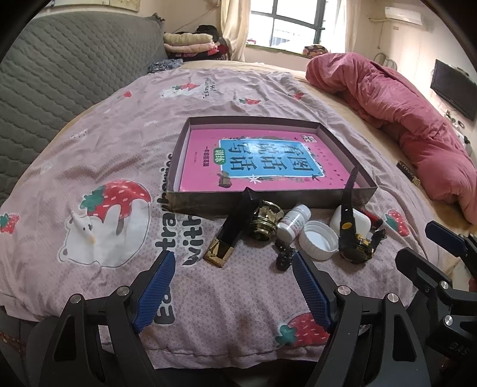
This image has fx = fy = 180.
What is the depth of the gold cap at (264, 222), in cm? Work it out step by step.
True span ≈ 4.5 cm
Endpoints: (257, 240), (273, 203)
Span in the image = sqrt((273 - 257)^2 + (240 - 203)^2) = 40 px
Depth = focal length * true span / span in the image = 180 * 4.5 / 40 = 20.2 cm
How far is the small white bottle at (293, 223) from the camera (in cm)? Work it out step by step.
True span ≈ 2.7 cm
Endpoints: (283, 216), (301, 230)
Span in the image = sqrt((301 - 283)^2 + (230 - 216)^2) = 23 px
Depth = focal length * true span / span in the image = 180 * 2.7 / 23 = 21.1 cm
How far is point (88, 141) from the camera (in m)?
0.311
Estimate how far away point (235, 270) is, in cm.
18.0
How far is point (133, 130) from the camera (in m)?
0.345
